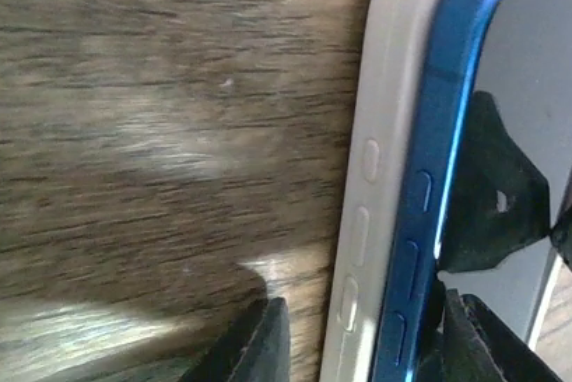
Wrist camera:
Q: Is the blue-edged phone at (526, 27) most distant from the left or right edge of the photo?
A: Left.
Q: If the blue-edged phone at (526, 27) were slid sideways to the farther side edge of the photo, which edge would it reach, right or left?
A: Left.
